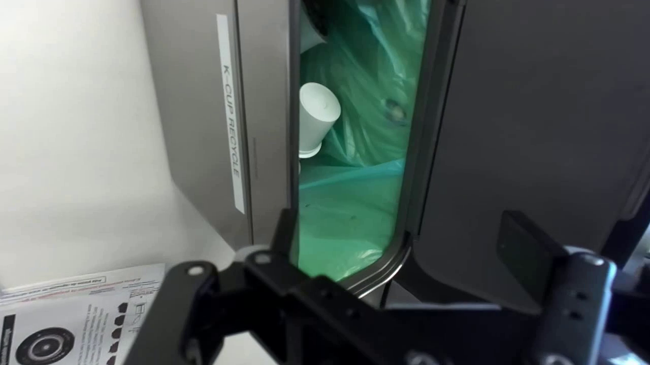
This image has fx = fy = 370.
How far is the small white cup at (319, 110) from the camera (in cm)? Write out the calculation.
Physical size ≈ 5.4 cm
Edges: (319, 148), (320, 84)
Apparent size = √((320 − 319)² + (148 − 84)²) = 64 px
Depth = focal length × physical size / apparent size = 370 × 5.4 / 64 = 31.2 cm
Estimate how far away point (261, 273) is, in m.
0.11
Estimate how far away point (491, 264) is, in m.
0.27
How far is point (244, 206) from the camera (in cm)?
23.8
